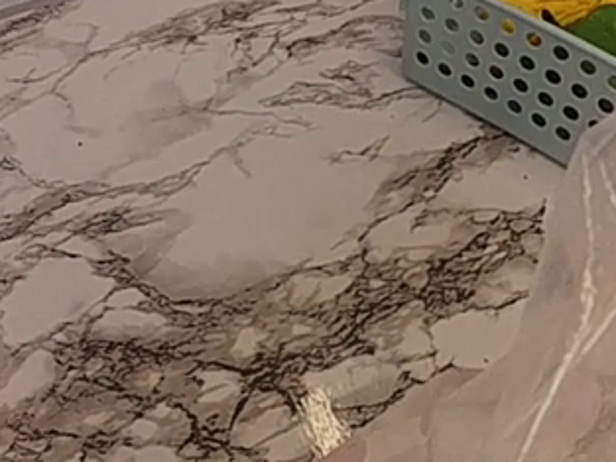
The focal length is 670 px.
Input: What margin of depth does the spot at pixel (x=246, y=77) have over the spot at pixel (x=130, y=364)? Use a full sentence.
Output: The front-to-back separation from the spot at pixel (x=130, y=364) back to the spot at pixel (x=246, y=77) is 10.7 centimeters.
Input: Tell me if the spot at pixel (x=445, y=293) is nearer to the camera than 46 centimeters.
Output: yep
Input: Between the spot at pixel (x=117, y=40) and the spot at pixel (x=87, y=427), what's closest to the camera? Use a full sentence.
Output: Comparing the spot at pixel (x=117, y=40) and the spot at pixel (x=87, y=427), the smaller distance from the camera belongs to the spot at pixel (x=87, y=427).
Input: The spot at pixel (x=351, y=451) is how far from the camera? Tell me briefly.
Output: The depth of the spot at pixel (x=351, y=451) is 25.3 centimeters.
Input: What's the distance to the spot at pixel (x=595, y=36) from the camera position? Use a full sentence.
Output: The photo places the spot at pixel (x=595, y=36) at a depth of 29.7 centimeters.
